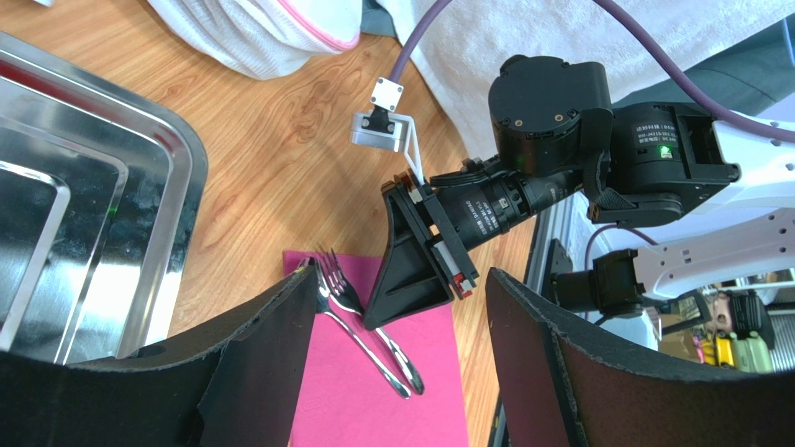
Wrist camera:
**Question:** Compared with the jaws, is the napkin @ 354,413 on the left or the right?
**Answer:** Left

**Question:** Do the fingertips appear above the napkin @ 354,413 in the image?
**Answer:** Yes

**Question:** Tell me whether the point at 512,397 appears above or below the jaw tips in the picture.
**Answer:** Below

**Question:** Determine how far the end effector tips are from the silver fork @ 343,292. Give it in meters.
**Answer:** Roughly 0.199 meters

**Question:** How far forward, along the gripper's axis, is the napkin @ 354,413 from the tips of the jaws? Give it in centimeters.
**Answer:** Roughly 0.9 centimeters

